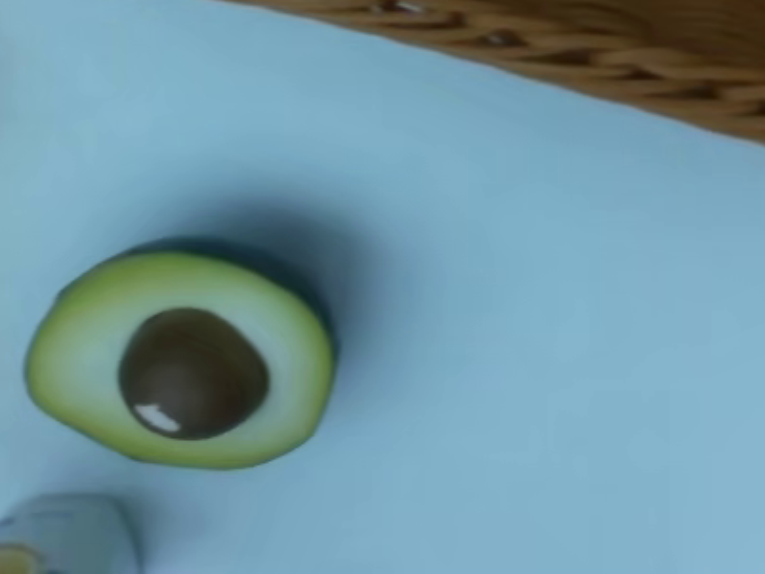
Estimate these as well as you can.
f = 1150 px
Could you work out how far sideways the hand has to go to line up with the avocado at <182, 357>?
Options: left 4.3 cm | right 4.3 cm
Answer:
left 4.3 cm
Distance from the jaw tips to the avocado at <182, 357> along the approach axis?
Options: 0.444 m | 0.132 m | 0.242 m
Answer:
0.132 m
